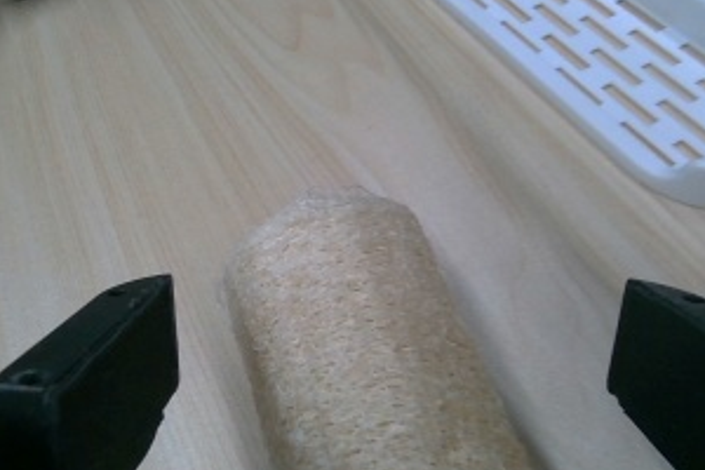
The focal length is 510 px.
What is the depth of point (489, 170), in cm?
16.8
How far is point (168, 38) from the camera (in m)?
0.214
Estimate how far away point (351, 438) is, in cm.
8.6
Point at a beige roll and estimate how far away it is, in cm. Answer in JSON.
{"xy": [400, 454], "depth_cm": 8.4}
